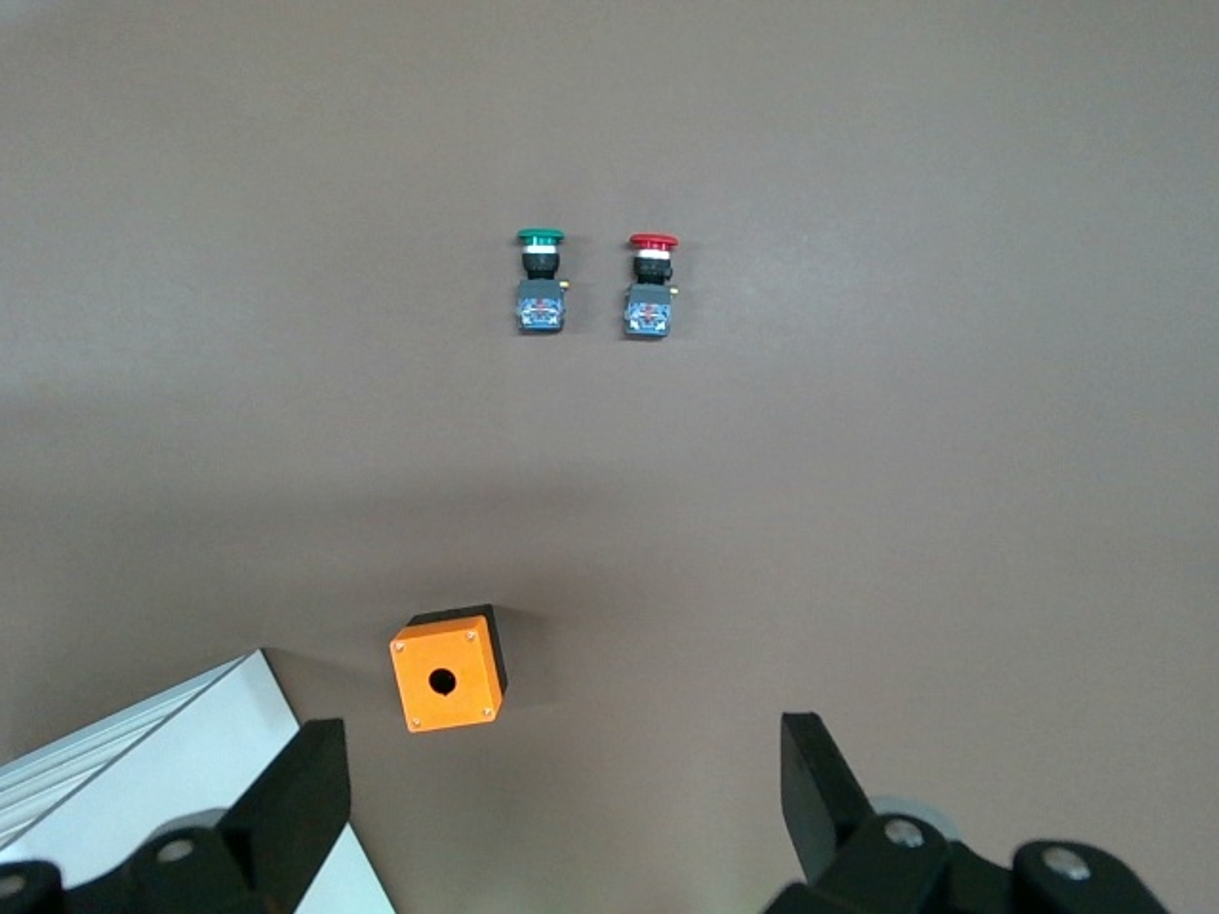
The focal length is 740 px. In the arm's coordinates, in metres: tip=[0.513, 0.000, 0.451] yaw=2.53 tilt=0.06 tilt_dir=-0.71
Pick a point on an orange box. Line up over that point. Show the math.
Orange box: at (446, 655)
Spot straight below the gripper: (627, 470)
Gap right in the picture ≈ -0.142 m
Gap up in the picture ≈ -0.140 m
Picture right, in the arm's axes = (cos(yaw), sin(yaw)) = (cos(2.53), sin(2.53)) = (-0.819, 0.574)
Picture up, in the arm's axes = (-sin(yaw), cos(yaw)) = (-0.574, -0.819)
Move = gap right · picture right + gap up · picture up = -0.142 · (-0.819, 0.574) + (-0.140) · (-0.574, -0.819) = (0.197, 0.033) m
New position = tip + move = (0.513, 0.000) + (0.197, 0.033) = (0.710, 0.033) m
Distance to move = √(0.197² + 0.033²) = 0.200 m
Already lined up (within 0.02 m)? 0.200 ≥ 0.02, so no
